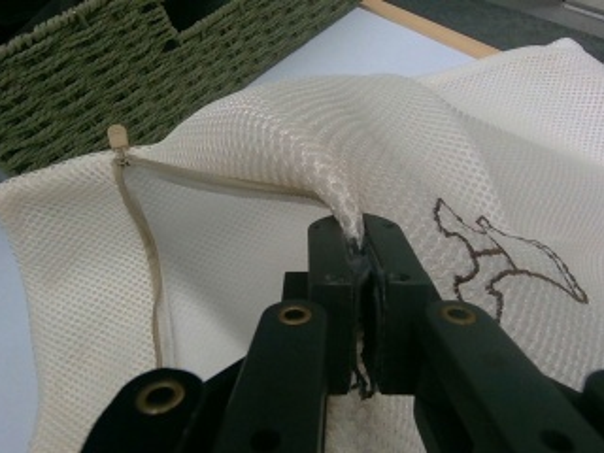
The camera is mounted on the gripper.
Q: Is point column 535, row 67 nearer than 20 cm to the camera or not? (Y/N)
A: N
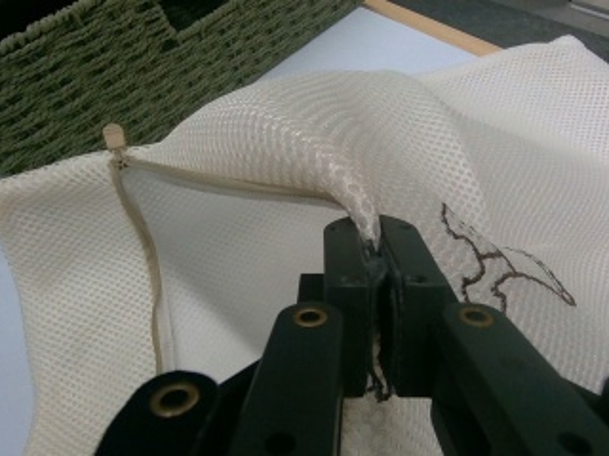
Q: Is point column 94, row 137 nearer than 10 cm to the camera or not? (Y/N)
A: N
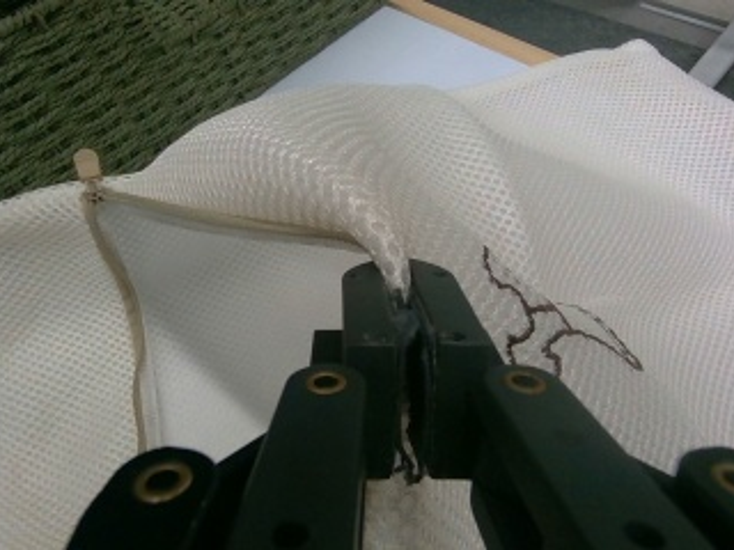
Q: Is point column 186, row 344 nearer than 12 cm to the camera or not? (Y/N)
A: N
